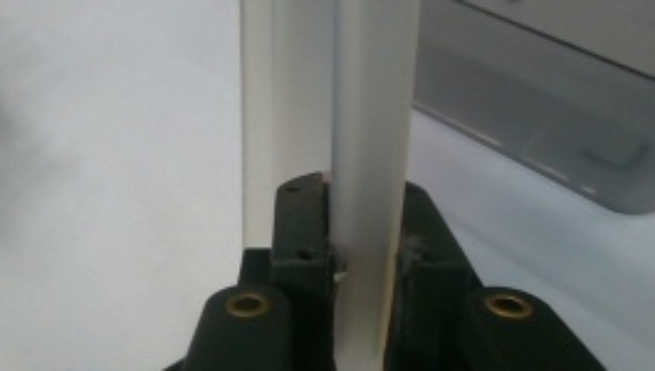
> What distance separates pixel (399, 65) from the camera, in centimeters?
6.7 centimeters
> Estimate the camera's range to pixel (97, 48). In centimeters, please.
35.9 centimeters
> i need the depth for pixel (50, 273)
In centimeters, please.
29.5 centimeters
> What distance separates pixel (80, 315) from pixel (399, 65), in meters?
0.270 meters
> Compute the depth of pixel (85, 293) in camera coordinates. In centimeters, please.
28.5 centimeters
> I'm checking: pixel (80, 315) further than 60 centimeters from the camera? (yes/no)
no
